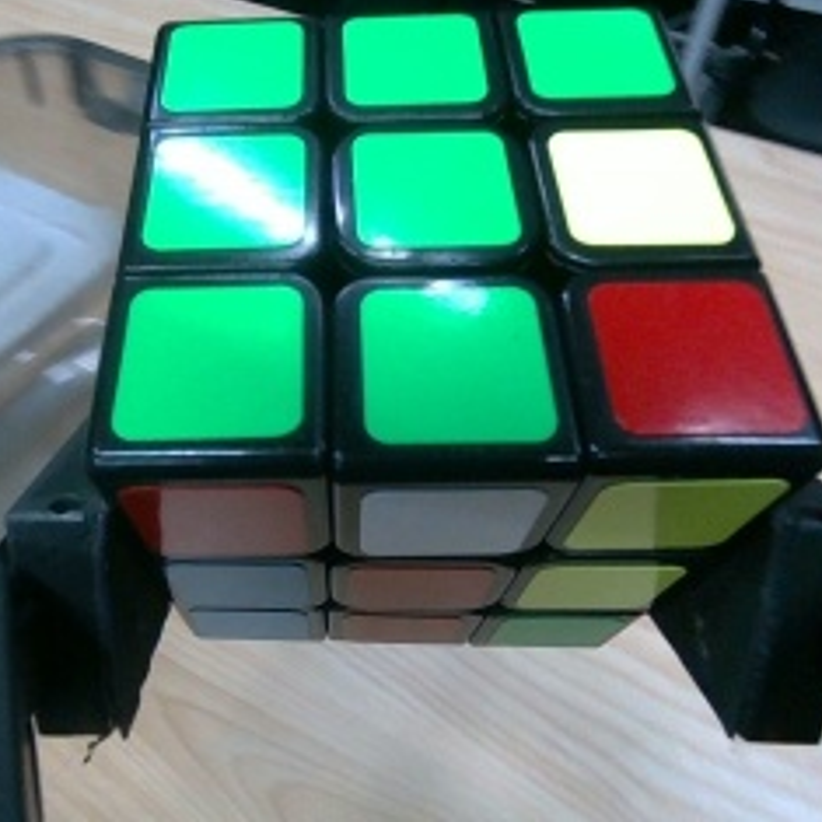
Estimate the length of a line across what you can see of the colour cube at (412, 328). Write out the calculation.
Physical size ≈ 6.0 cm
Edge pixels: (110, 328), (781, 328)
Size in the image = 781 − 110 = 671 px
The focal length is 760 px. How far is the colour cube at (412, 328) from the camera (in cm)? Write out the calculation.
Distance from the camera = focal length × physical size / size in the image = 760 × 6.0 / 671 = 6.8 cm
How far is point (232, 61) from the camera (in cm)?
8.5
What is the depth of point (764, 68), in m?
0.97
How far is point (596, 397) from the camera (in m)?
0.07
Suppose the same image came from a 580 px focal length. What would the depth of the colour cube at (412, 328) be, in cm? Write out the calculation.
Distance from the camera = focal length × physical size / size in the image = 580 × 6.0 / 671 = 5.2 cm
